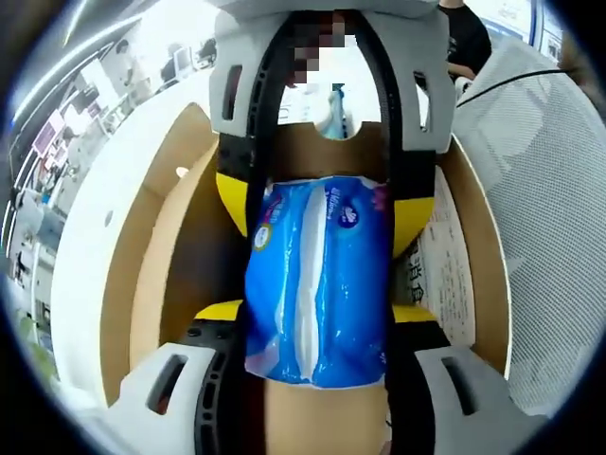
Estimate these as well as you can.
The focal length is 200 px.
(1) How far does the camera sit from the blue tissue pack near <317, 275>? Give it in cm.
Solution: 9.1cm
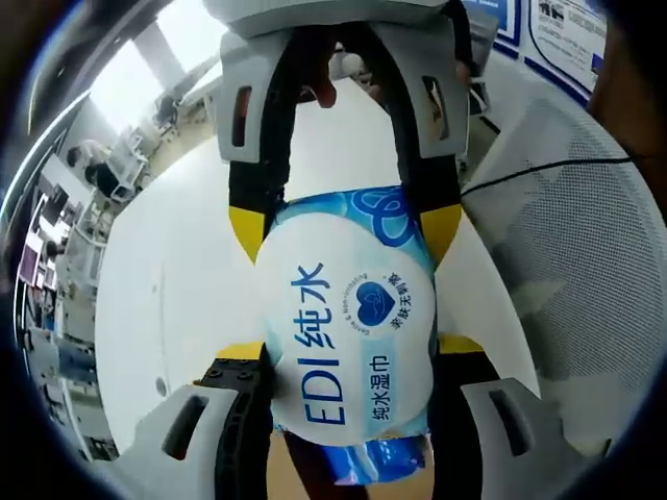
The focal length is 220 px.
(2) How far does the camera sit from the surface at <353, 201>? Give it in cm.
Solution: 9.2cm
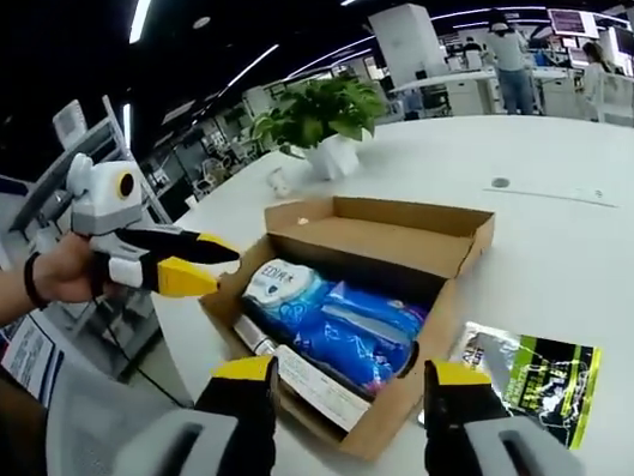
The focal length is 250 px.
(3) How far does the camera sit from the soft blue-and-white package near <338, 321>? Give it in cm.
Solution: 23.6cm
